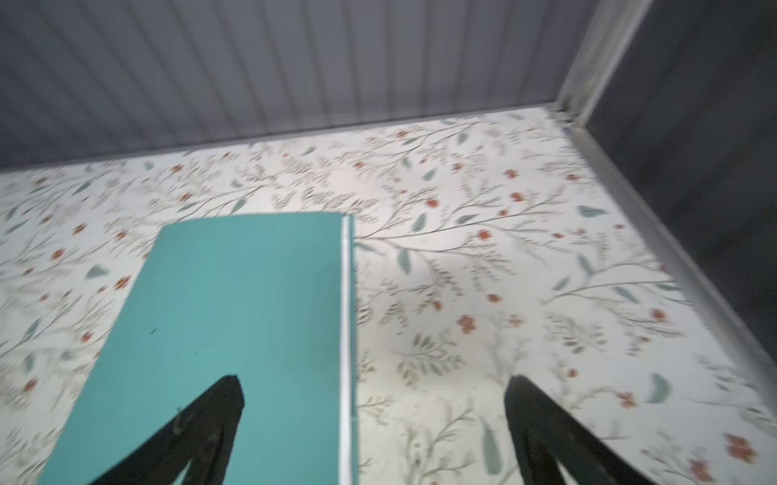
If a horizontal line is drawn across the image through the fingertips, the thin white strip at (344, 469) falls below it.
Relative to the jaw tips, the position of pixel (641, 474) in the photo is lower.
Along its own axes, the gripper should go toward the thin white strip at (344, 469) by 0.022 m left and 0.158 m down.
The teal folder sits 0.249 m from the gripper's fingertips.
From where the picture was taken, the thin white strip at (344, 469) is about 0.210 m away.
